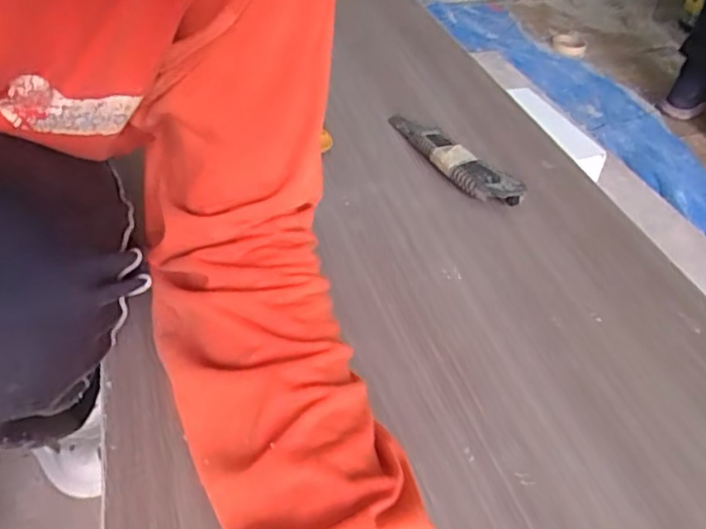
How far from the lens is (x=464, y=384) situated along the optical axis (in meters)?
0.353

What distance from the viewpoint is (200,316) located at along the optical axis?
0.315 metres

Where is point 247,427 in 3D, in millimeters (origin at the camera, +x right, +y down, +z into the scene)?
(-48, 74, 277)

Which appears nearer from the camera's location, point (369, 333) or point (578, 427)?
point (578, 427)

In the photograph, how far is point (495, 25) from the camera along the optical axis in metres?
1.675

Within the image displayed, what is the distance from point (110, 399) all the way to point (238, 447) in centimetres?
9.6

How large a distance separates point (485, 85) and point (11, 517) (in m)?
0.633

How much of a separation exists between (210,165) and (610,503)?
0.266 metres

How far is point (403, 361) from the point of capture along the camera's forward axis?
36.4cm

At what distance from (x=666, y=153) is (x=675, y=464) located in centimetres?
104.5

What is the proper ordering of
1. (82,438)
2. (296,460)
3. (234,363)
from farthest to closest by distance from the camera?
(82,438) > (234,363) > (296,460)

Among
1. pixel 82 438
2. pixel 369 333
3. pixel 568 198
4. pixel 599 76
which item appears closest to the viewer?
pixel 369 333

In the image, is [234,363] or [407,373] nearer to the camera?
[234,363]

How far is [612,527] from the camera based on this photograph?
29.4 centimetres

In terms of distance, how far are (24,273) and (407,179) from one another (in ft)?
1.096

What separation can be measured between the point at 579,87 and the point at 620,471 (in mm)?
1288

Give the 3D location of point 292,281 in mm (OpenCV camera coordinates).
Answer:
(-31, 9, 315)

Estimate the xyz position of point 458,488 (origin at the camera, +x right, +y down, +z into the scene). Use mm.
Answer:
(54, 113, 304)

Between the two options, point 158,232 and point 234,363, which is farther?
point 158,232

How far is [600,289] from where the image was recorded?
0.420 metres

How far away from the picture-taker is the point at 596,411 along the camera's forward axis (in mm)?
341

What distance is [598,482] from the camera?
0.311m

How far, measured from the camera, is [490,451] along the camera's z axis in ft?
1.054
